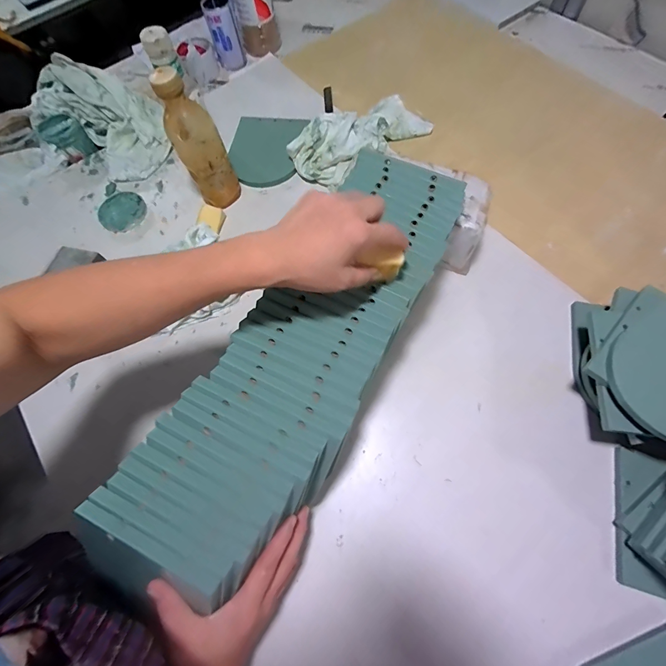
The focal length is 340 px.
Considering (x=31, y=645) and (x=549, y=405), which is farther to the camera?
(x=549, y=405)

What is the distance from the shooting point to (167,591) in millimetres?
291

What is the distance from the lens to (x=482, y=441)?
17.36 inches

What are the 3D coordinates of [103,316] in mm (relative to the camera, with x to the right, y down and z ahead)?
(-183, -13, 270)

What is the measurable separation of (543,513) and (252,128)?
2.562ft

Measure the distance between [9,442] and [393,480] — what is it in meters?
1.616

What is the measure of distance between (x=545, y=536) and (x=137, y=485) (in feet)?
1.482

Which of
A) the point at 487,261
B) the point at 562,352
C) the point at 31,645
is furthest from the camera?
the point at 487,261

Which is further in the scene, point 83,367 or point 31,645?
point 83,367

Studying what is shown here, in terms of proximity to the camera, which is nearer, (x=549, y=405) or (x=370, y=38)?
(x=549, y=405)

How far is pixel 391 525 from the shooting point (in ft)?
1.347

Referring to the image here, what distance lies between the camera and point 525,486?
0.418m

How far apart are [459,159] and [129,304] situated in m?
0.618

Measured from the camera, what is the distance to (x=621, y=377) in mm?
402

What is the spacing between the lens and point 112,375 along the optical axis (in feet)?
1.630

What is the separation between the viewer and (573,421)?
1.445ft

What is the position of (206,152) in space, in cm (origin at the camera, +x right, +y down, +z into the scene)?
(-19.1, -27.2, 51.3)

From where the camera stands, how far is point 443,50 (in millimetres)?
771

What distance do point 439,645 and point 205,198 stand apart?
29.33 inches

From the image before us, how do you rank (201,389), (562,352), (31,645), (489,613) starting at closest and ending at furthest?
(31,645) < (201,389) < (489,613) < (562,352)

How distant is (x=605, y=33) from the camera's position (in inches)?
31.07

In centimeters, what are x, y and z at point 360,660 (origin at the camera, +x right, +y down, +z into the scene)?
(3.0, 35.6, 36.9)

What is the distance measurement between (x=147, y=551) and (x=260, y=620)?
121 mm
